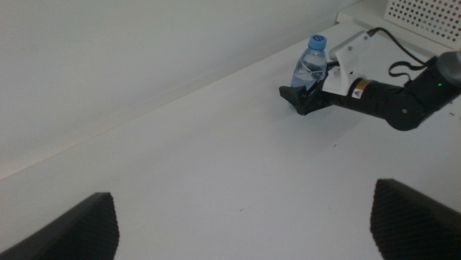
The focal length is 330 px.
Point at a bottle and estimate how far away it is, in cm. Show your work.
Location: (310, 73)
Endpoints: (306, 86), (319, 35)
Size in the image = √((319 - 306)² + (86 - 35)²) = 53 px
Actual size ≈ 9.9 cm
Distance from the camera = focal length · actual size / size in the image = 330 · 9.9 / 53 = 61.6 cm
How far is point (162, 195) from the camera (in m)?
0.54
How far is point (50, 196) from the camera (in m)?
0.54
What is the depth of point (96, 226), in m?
0.10
